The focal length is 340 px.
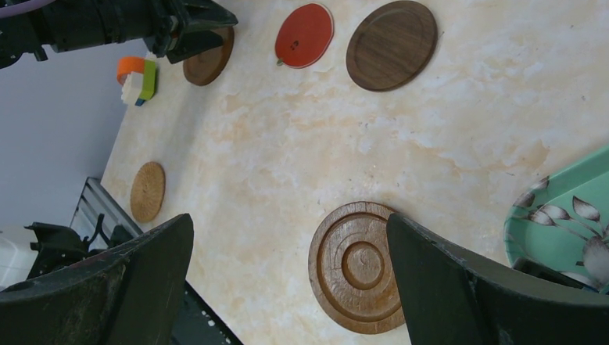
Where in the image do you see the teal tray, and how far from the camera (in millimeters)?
(585,210), 212 millimeters

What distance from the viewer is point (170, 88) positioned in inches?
22.67

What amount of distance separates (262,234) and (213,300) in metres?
0.111

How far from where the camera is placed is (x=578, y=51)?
234 mm

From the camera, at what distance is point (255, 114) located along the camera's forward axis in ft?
1.399

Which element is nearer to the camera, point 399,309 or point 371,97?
point 399,309

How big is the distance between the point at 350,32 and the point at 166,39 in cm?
21.9

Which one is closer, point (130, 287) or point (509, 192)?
point (130, 287)

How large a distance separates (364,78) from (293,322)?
0.249 metres

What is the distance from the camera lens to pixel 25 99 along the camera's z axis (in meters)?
0.598

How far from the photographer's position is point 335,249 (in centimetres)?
31.2

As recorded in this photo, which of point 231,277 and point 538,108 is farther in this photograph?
point 231,277

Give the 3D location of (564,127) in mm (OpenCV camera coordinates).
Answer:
(177, -31, 230)

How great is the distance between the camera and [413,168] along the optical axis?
289 mm

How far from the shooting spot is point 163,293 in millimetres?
113

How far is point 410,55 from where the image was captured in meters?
0.304

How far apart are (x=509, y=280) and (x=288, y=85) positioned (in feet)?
1.159

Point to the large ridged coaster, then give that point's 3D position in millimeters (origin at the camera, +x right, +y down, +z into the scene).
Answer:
(362, 265), at (50, 81, 294)

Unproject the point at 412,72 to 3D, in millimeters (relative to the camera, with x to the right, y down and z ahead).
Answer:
(95, -88, 299)
